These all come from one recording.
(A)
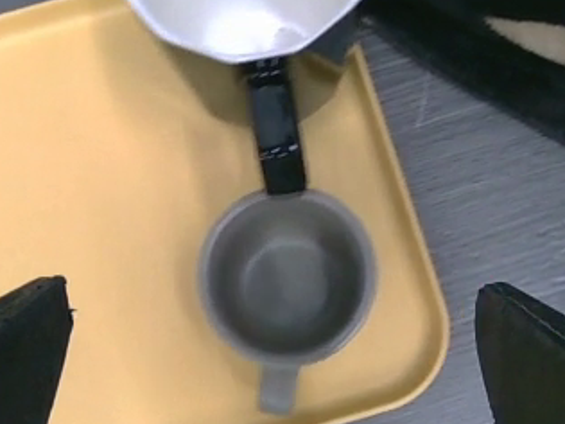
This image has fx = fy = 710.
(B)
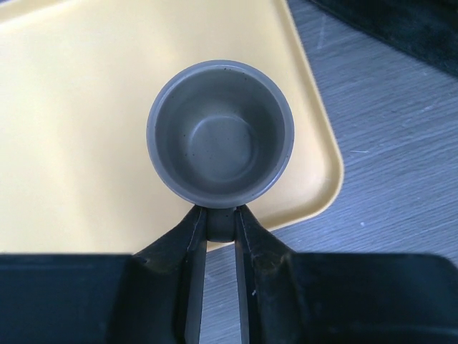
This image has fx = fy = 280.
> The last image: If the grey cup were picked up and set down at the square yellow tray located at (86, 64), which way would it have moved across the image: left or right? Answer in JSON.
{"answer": "left"}
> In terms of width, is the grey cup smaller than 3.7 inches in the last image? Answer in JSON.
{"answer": true}
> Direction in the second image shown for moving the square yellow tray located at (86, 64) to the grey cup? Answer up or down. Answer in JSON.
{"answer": "down"}
